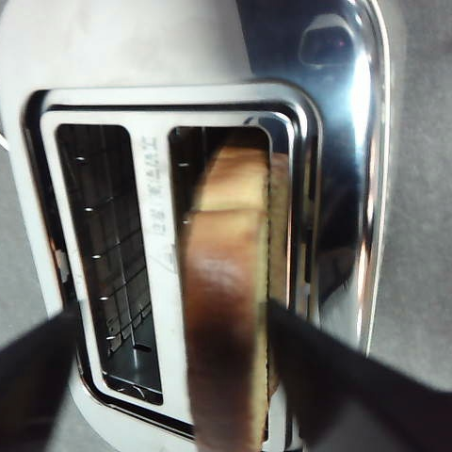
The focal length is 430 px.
The arm must reach the toaster at (121, 94), starting from the bread at (224, 266); which direction across the image is that, left or right? left
Should a person facing the camera turn right to look at the toaster at (121, 94)? yes
